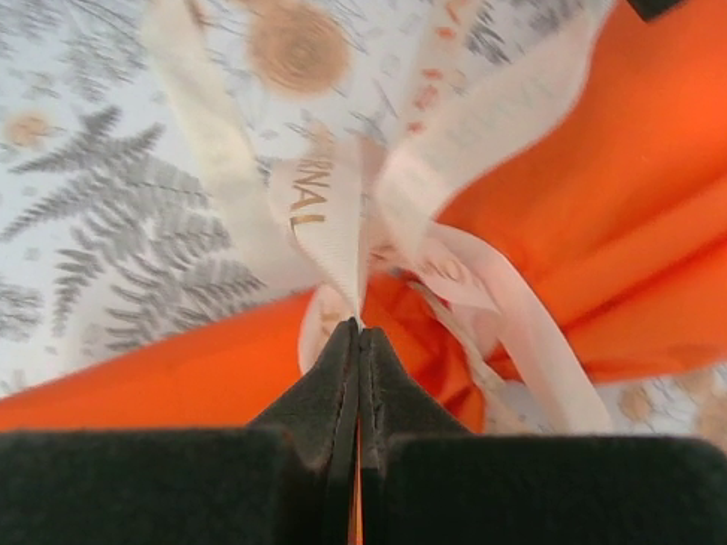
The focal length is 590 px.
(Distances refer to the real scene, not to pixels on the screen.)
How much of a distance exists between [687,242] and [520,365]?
0.077 metres

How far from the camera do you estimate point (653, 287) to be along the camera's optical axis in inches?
8.55

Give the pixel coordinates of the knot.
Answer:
(396,266)

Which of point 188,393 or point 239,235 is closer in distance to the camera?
point 188,393

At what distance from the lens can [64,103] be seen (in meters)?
0.245

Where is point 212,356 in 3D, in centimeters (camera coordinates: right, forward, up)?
(-5.3, 20.6, -2.9)

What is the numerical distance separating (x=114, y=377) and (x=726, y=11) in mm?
263

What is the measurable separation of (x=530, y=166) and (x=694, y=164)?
0.058 meters

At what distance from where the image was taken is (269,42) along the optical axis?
26.8 cm

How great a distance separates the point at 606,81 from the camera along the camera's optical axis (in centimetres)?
22.8

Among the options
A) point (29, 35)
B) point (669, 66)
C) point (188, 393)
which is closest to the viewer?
point (188, 393)

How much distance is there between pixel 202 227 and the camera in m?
0.253

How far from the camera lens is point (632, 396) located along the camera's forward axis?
29.5cm

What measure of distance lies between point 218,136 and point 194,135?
1.0cm

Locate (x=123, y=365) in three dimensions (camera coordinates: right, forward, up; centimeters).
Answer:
(-8.1, 19.9, -3.1)

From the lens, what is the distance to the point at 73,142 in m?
0.244

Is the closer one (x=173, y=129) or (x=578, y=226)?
(x=578, y=226)

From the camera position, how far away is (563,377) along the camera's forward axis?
0.204 m
